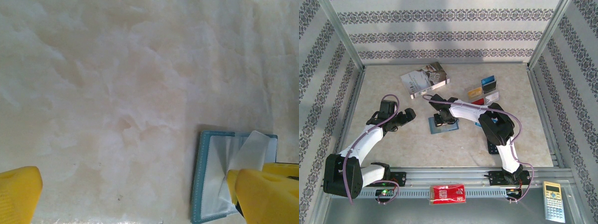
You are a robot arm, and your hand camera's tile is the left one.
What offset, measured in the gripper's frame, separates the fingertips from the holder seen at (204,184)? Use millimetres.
Right 73 millimetres, down 100 millimetres and forward 87 millimetres.
